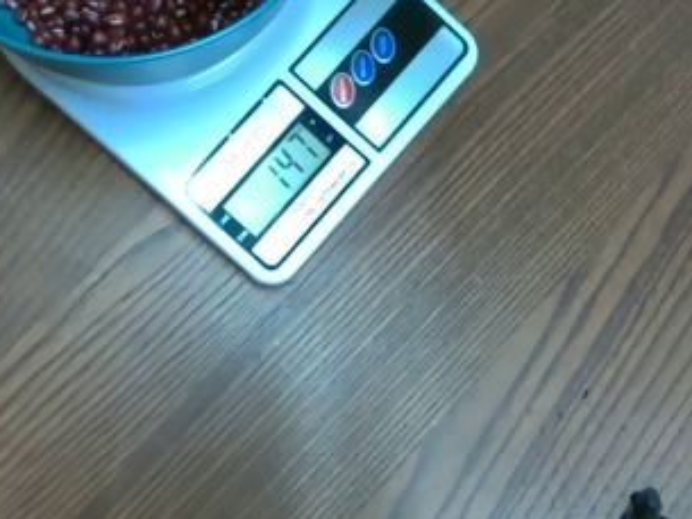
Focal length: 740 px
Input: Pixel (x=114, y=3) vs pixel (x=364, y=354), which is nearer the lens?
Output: Pixel (x=114, y=3) sits closer.
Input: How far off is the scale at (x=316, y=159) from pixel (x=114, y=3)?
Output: It's about 10.7 centimeters.
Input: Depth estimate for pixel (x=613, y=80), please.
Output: I'd say 37.7 centimeters.
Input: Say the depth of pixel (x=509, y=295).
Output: 35.3 centimeters from the camera.
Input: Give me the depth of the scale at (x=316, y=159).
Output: That's 33.2 centimeters.
